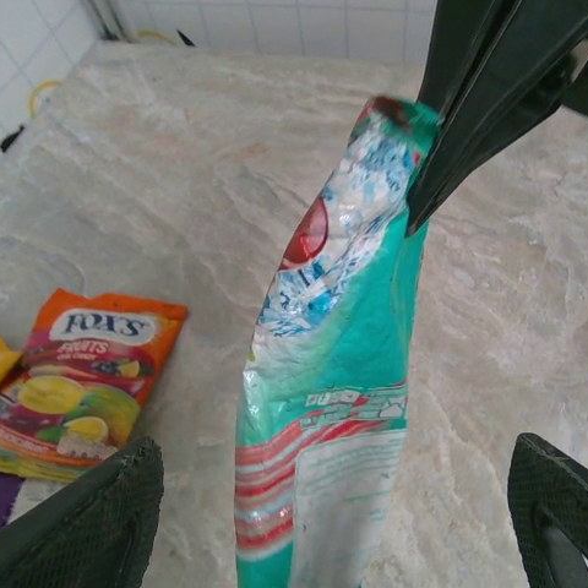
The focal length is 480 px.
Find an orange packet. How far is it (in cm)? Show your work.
Location: (65, 410)
Opposite edges: (15, 473), (138, 297)
Apparent span = √((138 - 15)² + (473 - 297)²) = 215 px
Actual span ≈ 16.7 cm
Depth = focal length · actual span / apparent span = 480 · 16.7 / 215 = 37.3 cm
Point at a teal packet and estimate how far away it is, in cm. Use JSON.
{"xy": [321, 429], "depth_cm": 11.5}
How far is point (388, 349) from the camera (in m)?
0.122
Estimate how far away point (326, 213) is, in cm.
10.2
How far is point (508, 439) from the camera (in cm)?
35.6
